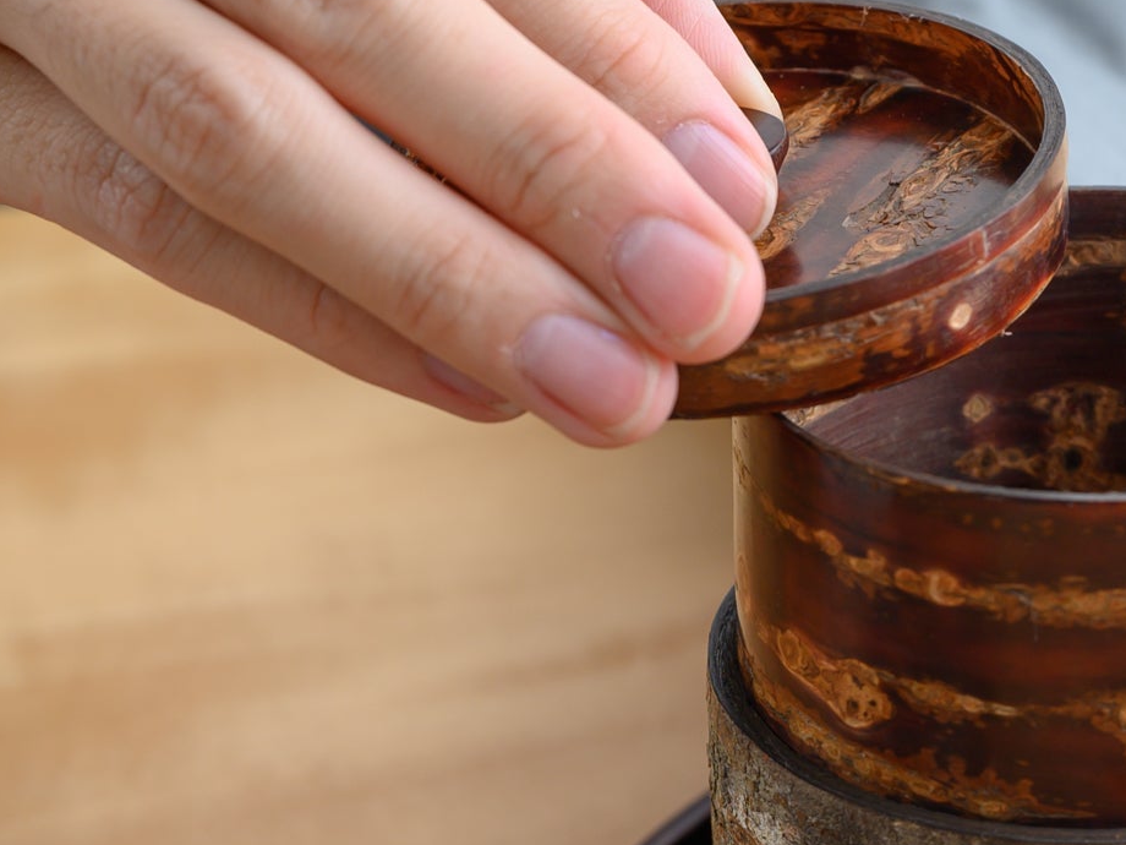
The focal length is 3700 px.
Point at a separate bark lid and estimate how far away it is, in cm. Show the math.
Position in the image: (887, 197)
Edge pixels: (819, 403), (951, 21)
Span in the image = √((951 - 819)² + (403 - 21)²) = 404 px
Physical span ≈ 4.1 cm
Depth = focal length × physical span / span in the image = 3700 × 4.1 / 404 = 37.5 cm
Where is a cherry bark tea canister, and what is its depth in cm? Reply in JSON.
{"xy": [1091, 810], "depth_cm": 37.1}
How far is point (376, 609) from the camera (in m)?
0.566
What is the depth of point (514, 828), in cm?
50.9
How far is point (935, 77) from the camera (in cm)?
40.3
